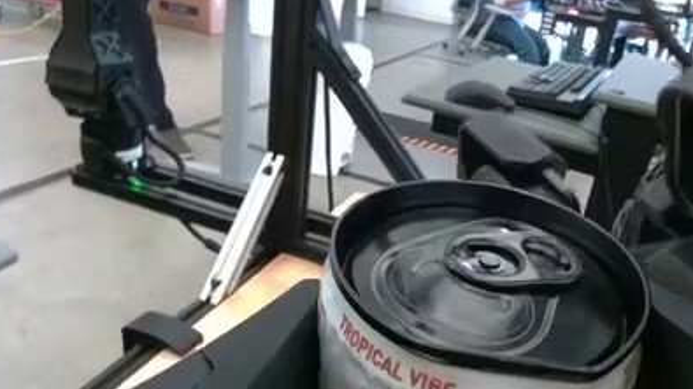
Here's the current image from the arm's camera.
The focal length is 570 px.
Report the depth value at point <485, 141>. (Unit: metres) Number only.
0.177
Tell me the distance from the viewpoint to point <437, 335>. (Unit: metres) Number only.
0.077
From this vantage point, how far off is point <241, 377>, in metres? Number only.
0.071
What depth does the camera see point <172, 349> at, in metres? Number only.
0.462
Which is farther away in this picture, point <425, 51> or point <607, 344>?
point <425, 51>
